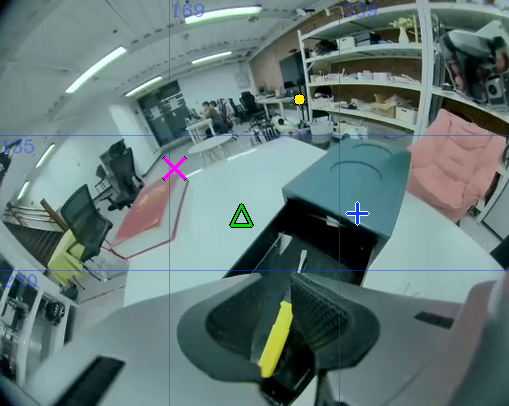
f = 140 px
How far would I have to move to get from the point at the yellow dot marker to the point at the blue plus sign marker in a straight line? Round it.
3.9 metres
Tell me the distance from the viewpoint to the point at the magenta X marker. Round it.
3.7 metres
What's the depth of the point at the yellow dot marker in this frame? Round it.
3.0 metres
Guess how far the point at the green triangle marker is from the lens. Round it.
0.3 metres
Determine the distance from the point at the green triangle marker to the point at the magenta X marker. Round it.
4.2 metres
